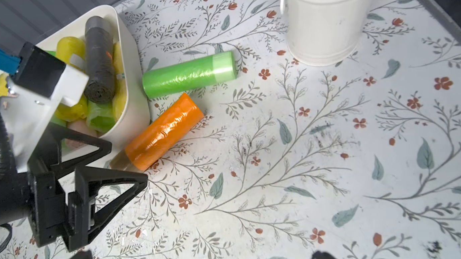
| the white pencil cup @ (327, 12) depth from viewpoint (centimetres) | 23.4 |
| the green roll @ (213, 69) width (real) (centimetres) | 4.0 |
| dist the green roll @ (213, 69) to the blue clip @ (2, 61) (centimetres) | 22.7 |
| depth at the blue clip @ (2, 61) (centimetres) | 16.4 |
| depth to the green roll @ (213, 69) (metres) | 0.320 |
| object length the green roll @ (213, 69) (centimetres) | 14.7 |
